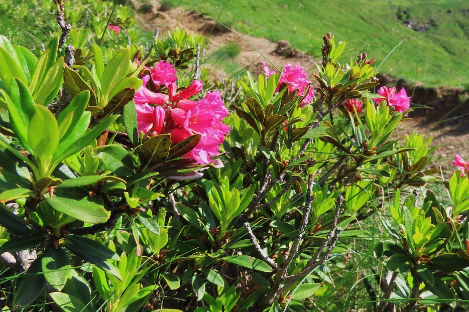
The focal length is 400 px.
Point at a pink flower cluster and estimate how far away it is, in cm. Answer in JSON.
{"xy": [182, 113], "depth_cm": 24.0}
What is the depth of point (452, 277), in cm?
28.7
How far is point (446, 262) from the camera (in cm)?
28.2
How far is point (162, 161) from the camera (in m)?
0.235
